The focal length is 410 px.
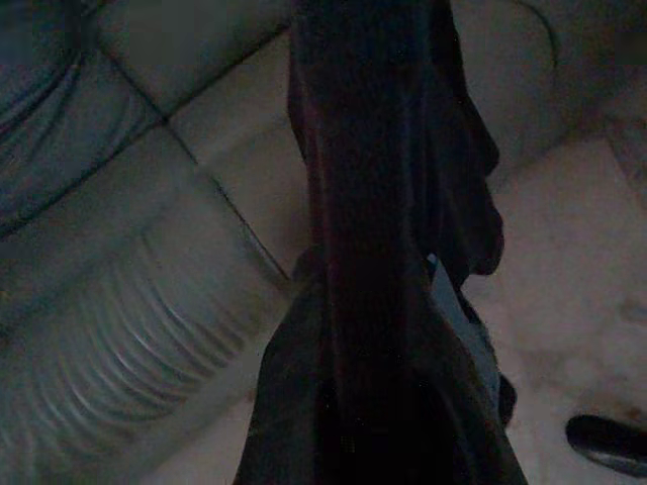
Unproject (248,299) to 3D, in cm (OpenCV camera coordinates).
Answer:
(-10.3, 7.3, 53.7)

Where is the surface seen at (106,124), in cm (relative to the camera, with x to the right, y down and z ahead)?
(-42.1, -22.7, 77.9)

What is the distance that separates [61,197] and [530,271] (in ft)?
2.869

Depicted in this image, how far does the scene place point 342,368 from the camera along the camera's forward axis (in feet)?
0.184

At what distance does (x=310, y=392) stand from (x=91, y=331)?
0.533m

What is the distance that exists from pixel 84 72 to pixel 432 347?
91.8 cm

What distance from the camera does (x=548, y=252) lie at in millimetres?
799

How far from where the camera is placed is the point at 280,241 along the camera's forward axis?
1.749 feet

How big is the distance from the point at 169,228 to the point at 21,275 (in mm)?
271

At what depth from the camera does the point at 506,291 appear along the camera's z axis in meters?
0.782

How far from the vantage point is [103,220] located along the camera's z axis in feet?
2.054

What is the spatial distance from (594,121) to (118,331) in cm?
104.7

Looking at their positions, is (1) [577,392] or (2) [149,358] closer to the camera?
(2) [149,358]

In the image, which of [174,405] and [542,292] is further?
[542,292]

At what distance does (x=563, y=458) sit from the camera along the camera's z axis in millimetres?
623

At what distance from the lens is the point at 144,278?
51.4cm

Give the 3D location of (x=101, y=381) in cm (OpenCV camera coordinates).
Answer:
(-27.3, 16.7, 49.5)

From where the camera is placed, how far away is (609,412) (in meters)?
0.629

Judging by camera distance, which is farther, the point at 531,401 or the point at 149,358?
the point at 531,401

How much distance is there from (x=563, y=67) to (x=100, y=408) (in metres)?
0.832

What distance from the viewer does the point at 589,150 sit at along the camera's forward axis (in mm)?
896
